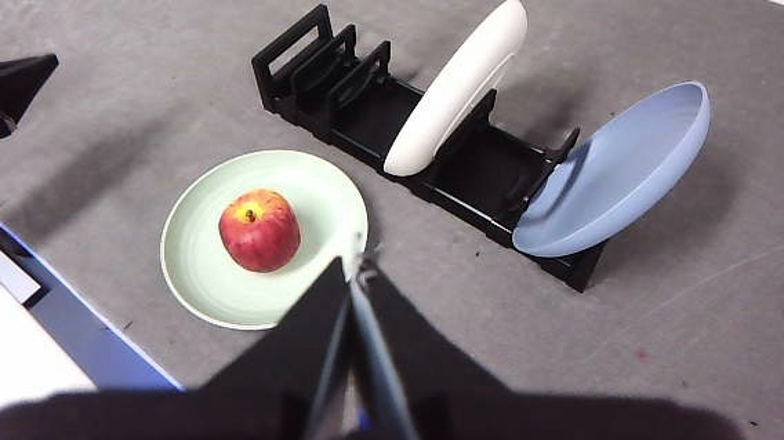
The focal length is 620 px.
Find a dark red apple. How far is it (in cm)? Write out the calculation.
Position in the image: (261, 229)
Edges: (239, 196), (282, 266)
Size in pixels = √((282 − 239)² + (266 − 196)²) = 82 px
True size ≈ 7.6 cm
Depth = focal length × true size ÷ size in pixels = 620 × 7.6 ÷ 82 = 57.5 cm
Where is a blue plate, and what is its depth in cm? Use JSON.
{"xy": [619, 170], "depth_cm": 55.2}
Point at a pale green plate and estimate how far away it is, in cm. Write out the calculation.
Position in the image: (198, 239)
Edges: (178, 301), (334, 167)
Size in pixels = √((334 − 178)² + (301 − 167)²) = 206 px
True size ≈ 19.8 cm
Depth = focal length × true size ÷ size in pixels = 620 × 19.8 ÷ 206 = 59.6 cm
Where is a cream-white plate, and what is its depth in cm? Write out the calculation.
Position in the image: (460, 87)
Edges: (391, 174), (524, 8)
Size in pixels = √((524 − 391)² + (174 − 8)²) = 213 px
True size ≈ 18.4 cm
Depth = focal length × true size ÷ size in pixels = 620 × 18.4 ÷ 213 = 53.6 cm
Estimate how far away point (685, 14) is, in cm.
77.3
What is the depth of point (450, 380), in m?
0.082
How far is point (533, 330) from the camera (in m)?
0.541
